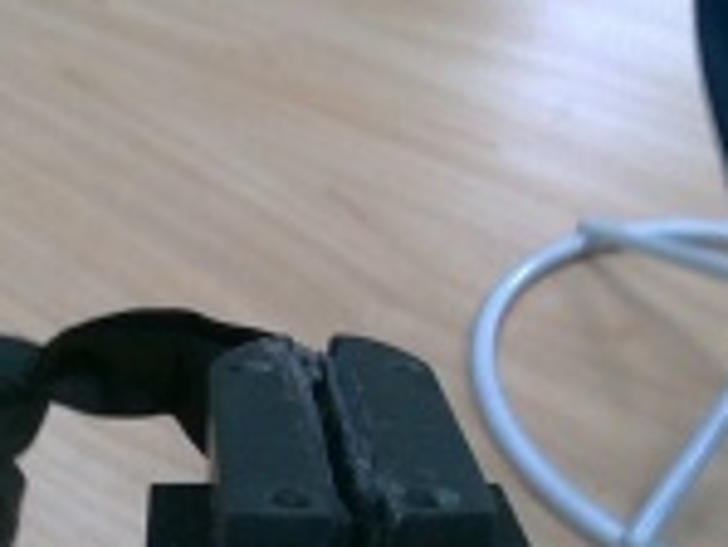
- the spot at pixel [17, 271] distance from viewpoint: 27 cm
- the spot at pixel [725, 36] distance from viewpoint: 16 cm
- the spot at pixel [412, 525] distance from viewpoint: 8 cm
